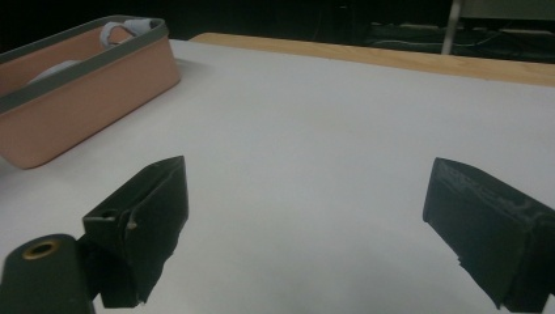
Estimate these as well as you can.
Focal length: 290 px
Estimate the camera's range to the tray @ (98, 110). Report lengths in centimeters. Answer: Roughly 36.6 cm.
What distance separates point (151, 262) from the camera? Report lengths in centimeters. Answer: Looks like 7.0 cm.
Okay, point (162, 192) versus point (420, 55): which one's closer to the camera? Answer: Looks like point (162, 192).
Give me the range from the camera to point (368, 155). Report lengths in centimeters. Answer: Somewhere near 26.6 cm.
Tell me which of point (176, 276) and point (153, 47) is more distant from the lens. Answer: Probably point (153, 47).
